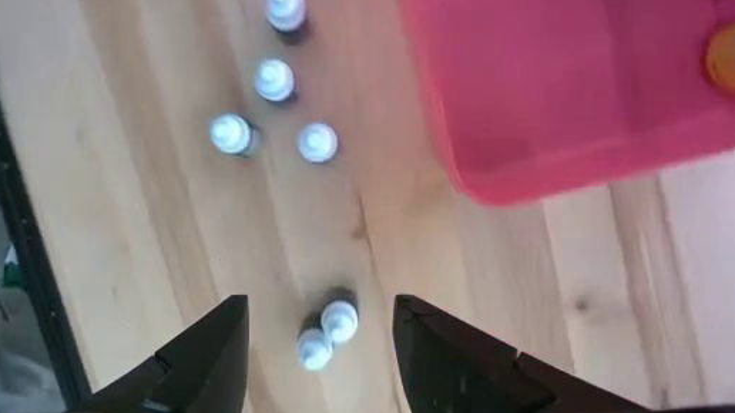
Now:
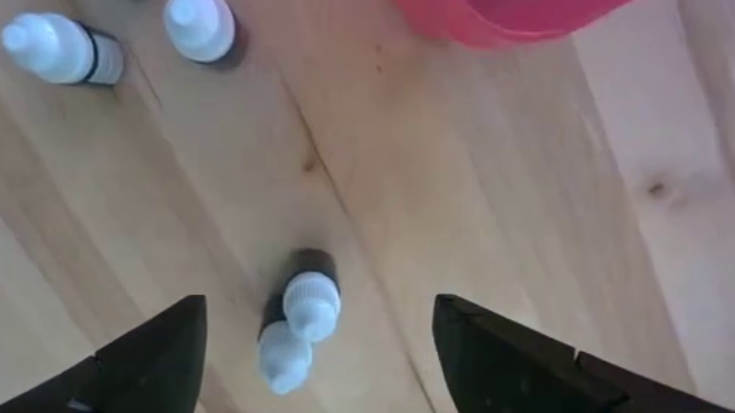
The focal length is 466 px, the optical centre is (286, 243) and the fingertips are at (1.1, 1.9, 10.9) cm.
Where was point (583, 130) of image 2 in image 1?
[539, 259]
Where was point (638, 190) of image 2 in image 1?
[570, 305]
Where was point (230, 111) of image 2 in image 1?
[317, 191]
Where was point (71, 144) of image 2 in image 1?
[211, 185]
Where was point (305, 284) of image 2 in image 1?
[338, 307]
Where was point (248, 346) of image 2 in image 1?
[291, 341]
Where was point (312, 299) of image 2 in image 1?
[342, 315]
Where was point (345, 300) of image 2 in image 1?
[360, 326]
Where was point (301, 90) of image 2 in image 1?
[363, 189]
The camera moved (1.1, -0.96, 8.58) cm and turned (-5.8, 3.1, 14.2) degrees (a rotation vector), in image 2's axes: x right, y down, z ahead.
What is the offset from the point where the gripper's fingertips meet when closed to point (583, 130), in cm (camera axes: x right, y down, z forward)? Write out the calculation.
Match in image 1: (539, 259)
Lens distortion: small
Without the rotation = (539, 259) rotated by (5.8, -3.1, -14.2) degrees = (500, 154)
Parallax in x = 500 - 583 = -83 px
Pixels from centre = 500 - 286 = 214 px
Depth = (focal length * move right - pixels from centre * move ahead) / parallax = (466 * 1.1 - 214 * 8.58) / (-83) = (512.6 - 1836.12) / (-83) = -1323.52 / (-83) = 15.9 cm
Right of the camera = (x - centre x) * depth / focal length = (583 - 286) * 15.9 / 466 = 10.1 cm
Down from the camera = (y - centre y) * depth / focal length = (130 - 243) * 15.9 / 466 = -3.9 cm
From the fingertips = (right, down, depth) - fingertips = (10.1, -3.9, 15.9) - (1.1, 1.9, 10.9) = (9.0, -5.8, 5.0) cm
Between the fingers? no
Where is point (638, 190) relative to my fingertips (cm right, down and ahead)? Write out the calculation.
Match in image 1: (570, 305)
Lens distortion: small
Without the rotation = (570, 305) rotated by (5.8, -3.1, -14.2) degrees = (537, 191)
Parallax in x = 537 - 638 = -101 px
Pixels from centre = 537 - 286 = 251 px
Depth = (focal length * move right - pixels from centre * move ahead) / parallax = (466 * 1.1 - 251 * 8.58) / (-101) = (512.6 - 2153.58) / (-101) = -1640.98 / (-101) = 16.2 cm
Right of the camera ≈ 12.4 cm
Down from the camera ≈ -1.9 cm
From the fingertips = (right, down, depth) - fingertips = (12.4, -1.9, 16.2) - (1.1, 1.9, 10.9) = (11.3, -3.8, 5.3) cm
Between the fingers? no
